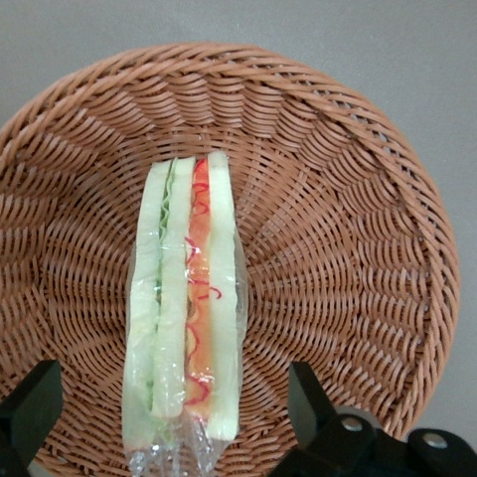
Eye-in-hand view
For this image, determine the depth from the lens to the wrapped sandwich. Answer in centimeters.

17.3 centimeters.

